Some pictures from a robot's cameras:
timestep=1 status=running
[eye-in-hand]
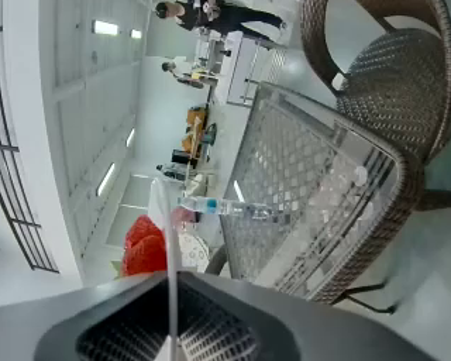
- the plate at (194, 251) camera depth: 1.88m
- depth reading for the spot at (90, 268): 3.63m
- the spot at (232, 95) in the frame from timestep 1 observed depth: 1.96m
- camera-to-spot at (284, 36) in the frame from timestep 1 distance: 2.24m
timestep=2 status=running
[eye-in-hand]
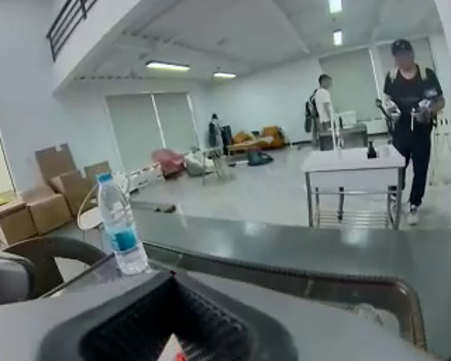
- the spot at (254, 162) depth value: 4.84m
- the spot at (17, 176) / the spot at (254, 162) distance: 4.58m
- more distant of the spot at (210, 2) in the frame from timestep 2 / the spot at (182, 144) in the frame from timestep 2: The spot at (182, 144) in the frame from timestep 2
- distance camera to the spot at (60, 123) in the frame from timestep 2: 2.94m
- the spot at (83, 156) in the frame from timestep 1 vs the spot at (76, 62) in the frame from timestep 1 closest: The spot at (76, 62) in the frame from timestep 1
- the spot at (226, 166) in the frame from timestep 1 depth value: 4.26m
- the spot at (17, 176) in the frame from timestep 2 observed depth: 2.32m
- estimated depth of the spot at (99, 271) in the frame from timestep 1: 3.68m
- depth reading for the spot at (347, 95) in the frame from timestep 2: 5.22m
